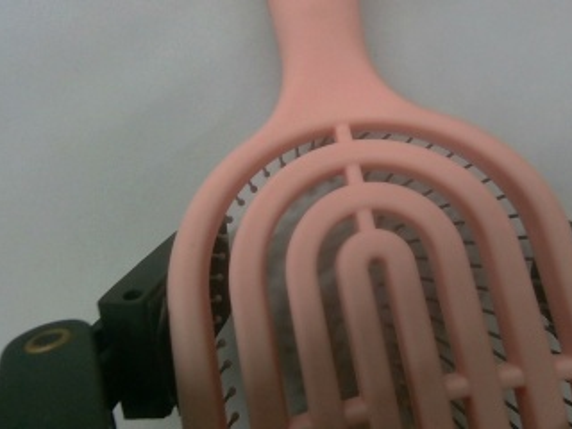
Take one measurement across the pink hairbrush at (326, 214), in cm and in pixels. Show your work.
Physical span ≈ 6.6 cm
Edge pixels: (186, 214), (563, 214)
Span in pixels = 563 - 186 = 377 px
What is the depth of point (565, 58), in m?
0.114
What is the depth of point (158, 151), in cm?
10.9
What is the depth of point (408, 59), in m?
0.113
